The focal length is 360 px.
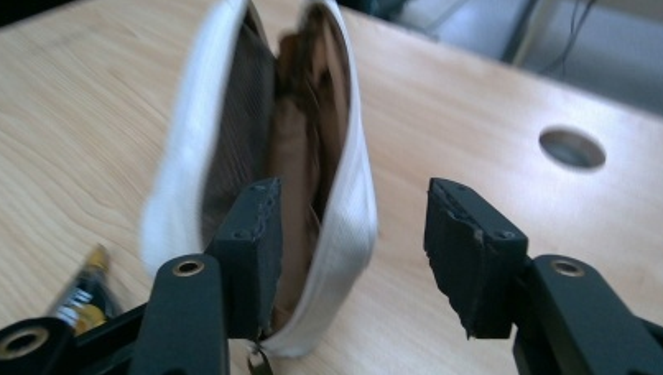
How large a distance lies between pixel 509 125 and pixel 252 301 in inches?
11.64

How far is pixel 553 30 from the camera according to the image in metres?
1.68

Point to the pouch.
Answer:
[224, 152]

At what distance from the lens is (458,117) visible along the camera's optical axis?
1.018 feet

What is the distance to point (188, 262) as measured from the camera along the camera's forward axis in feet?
0.22

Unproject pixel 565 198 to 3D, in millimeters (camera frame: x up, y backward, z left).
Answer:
(-8, -258, -167)

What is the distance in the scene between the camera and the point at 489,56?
1566mm

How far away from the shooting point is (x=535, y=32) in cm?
140.0

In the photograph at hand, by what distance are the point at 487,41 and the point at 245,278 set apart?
6.138ft

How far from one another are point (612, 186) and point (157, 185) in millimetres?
333

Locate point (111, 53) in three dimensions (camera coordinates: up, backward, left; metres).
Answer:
(0.138, -0.360, 0.227)

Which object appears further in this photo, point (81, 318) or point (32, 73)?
point (32, 73)

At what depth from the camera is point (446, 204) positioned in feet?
0.29

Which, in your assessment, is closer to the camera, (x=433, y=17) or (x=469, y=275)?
(x=469, y=275)

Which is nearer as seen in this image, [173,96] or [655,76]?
[173,96]

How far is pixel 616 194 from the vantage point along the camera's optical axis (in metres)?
0.26

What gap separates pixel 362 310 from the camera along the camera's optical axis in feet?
0.67

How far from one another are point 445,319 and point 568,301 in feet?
0.50
